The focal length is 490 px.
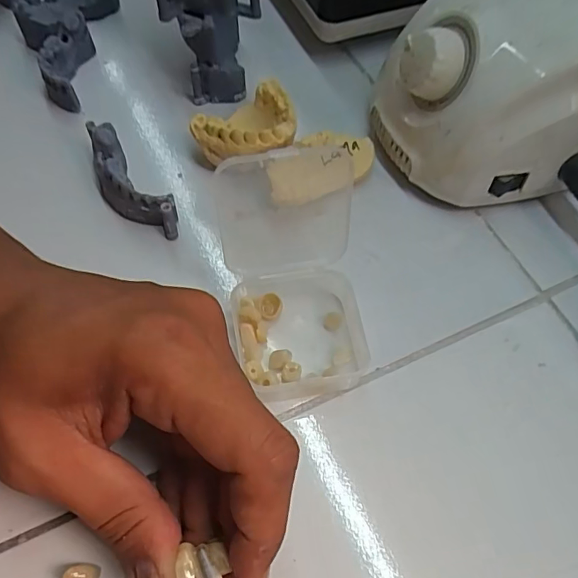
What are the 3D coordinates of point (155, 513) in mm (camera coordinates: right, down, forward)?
(-45, 76, 154)

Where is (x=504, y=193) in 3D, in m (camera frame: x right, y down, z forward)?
(0.111, -0.047, 0.261)

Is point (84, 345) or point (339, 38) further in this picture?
point (339, 38)

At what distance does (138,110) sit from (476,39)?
0.620 feet

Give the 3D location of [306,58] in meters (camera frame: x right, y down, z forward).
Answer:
(0.012, -0.144, 0.344)

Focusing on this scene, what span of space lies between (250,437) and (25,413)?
7.1 cm

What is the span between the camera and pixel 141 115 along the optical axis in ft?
1.017

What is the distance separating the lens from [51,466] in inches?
5.75

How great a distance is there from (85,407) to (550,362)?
0.673ft

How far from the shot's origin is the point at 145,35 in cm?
34.4

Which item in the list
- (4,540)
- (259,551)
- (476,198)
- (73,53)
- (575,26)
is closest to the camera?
(259,551)

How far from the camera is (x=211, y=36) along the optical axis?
281 mm

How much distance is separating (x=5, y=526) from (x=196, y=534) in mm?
80

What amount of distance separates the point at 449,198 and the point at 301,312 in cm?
10.2

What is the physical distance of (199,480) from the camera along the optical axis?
0.558ft

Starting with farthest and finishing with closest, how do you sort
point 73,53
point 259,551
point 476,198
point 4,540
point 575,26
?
point 73,53, point 476,198, point 575,26, point 4,540, point 259,551

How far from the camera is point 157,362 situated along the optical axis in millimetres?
141

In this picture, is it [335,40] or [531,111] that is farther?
[335,40]

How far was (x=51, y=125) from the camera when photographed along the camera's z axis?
0.309 metres

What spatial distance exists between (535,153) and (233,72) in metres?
0.169

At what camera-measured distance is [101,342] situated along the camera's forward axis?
143mm

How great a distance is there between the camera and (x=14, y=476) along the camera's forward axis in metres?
0.144

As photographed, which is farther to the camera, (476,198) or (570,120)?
(476,198)
